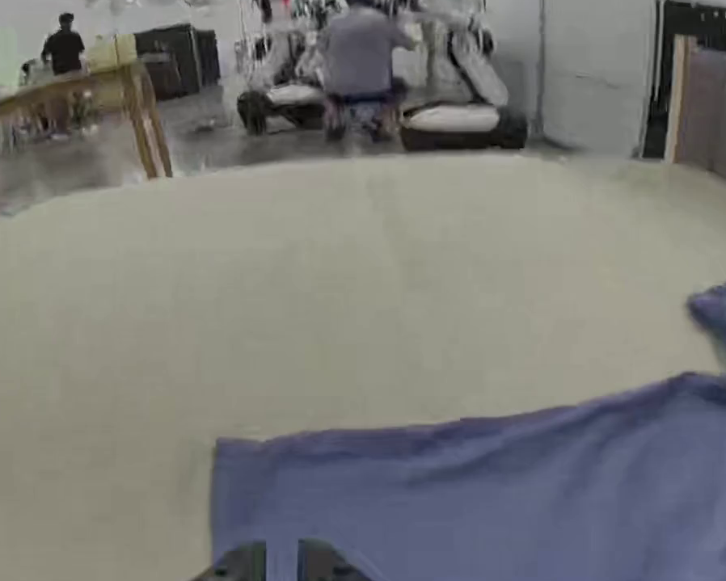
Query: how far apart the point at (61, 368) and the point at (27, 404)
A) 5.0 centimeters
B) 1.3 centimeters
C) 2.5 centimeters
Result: A)
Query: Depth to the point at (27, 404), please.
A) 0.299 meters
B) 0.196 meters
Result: A)
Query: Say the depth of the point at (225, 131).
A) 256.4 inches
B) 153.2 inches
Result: B)
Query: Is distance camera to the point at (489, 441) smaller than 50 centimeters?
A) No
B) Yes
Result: B)
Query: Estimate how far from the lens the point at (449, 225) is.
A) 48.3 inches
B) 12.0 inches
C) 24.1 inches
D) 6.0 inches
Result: C)
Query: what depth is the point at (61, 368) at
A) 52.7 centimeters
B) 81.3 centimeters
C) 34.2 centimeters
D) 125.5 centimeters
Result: C)
